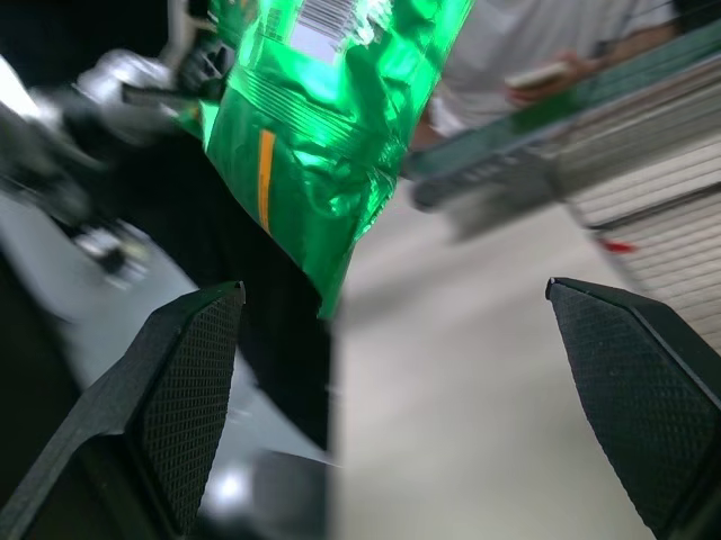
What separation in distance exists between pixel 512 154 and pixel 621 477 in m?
0.401

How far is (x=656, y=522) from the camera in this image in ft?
0.220

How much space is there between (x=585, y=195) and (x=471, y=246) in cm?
11.9

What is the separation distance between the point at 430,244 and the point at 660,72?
268 mm

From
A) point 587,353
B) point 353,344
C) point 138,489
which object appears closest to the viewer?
point 138,489

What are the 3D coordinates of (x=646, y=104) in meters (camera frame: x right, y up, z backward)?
(0.274, 0.157, -0.418)

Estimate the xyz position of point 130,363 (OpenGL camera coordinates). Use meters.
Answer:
(-0.034, -0.014, -0.066)

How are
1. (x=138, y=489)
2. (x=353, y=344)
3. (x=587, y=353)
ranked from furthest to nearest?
(x=353, y=344) > (x=587, y=353) > (x=138, y=489)

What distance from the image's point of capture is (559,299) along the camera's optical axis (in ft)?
0.319

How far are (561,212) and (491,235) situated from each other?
0.068 meters

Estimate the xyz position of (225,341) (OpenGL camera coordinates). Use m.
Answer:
(-0.026, -0.014, -0.088)

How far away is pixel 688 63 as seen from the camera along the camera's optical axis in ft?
1.325

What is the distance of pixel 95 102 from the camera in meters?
0.317

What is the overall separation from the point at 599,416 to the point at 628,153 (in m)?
0.463

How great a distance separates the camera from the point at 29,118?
0.309 m

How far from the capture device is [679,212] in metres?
0.356

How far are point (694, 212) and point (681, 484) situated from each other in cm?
37.0

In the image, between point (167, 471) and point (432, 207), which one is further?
point (432, 207)

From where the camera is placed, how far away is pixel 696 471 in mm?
60

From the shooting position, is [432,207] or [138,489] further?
[432,207]

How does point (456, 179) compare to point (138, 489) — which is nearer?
point (138, 489)

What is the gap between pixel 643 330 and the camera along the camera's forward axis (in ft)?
0.230

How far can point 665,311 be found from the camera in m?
0.073
